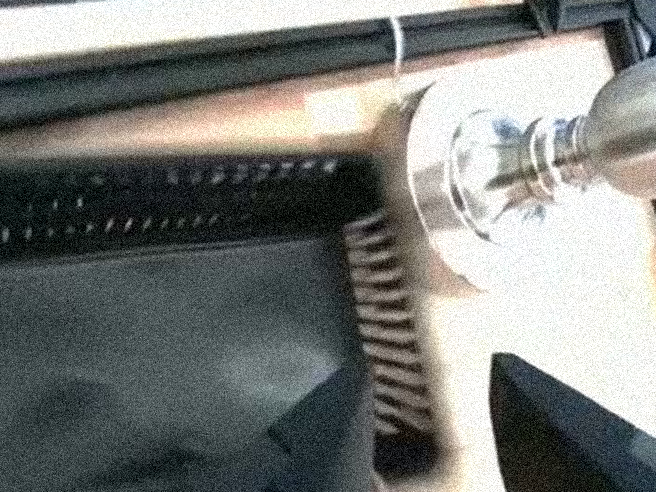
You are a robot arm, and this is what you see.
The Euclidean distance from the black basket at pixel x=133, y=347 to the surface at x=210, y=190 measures 70 millimetres.
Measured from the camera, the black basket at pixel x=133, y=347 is 241 millimetres away.
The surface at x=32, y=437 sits 218 millimetres from the camera.
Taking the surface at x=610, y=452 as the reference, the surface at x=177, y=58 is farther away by 188 millimetres.
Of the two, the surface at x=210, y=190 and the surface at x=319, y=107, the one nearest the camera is the surface at x=210, y=190.
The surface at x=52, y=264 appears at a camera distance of 233 millimetres.
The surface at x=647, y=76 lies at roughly 232 millimetres from the camera.
